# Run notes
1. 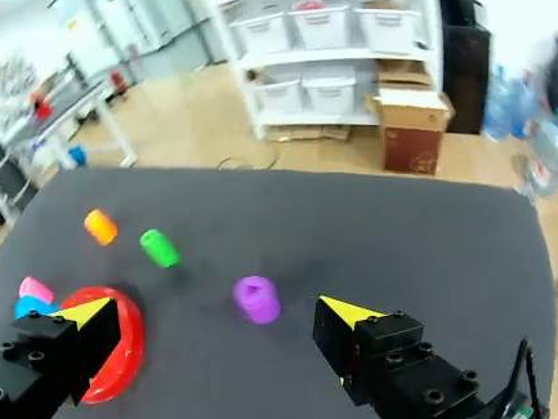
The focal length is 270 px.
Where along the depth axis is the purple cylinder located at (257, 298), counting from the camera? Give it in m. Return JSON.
{"answer_m": 0.241}
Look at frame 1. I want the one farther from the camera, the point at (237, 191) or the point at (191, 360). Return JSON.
{"answer": "point at (237, 191)"}
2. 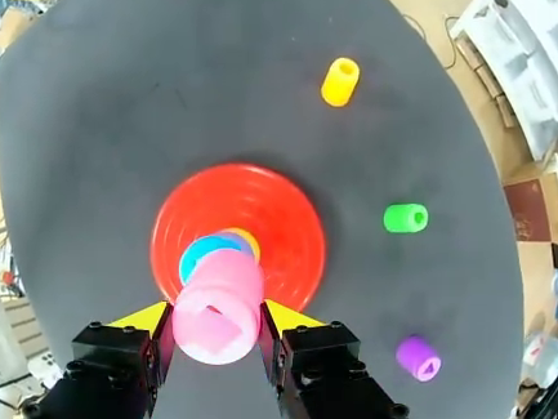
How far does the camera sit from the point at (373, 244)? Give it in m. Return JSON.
{"answer_m": 0.268}
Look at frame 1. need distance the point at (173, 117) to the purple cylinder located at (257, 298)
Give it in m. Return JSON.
{"answer_m": 2.668}
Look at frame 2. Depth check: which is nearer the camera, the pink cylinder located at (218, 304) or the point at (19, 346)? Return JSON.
{"answer": "pink cylinder located at (218, 304)"}
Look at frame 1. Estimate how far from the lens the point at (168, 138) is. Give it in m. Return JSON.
{"answer_m": 2.221}
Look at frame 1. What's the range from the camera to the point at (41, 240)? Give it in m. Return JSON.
{"answer_m": 0.444}
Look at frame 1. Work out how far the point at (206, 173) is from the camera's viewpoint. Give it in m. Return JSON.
{"answer_m": 0.466}
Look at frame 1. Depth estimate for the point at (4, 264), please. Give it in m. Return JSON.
{"answer_m": 0.413}
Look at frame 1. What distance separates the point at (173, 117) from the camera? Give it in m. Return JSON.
{"answer_m": 2.489}
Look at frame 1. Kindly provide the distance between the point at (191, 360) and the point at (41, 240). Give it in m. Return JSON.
{"answer_m": 0.489}
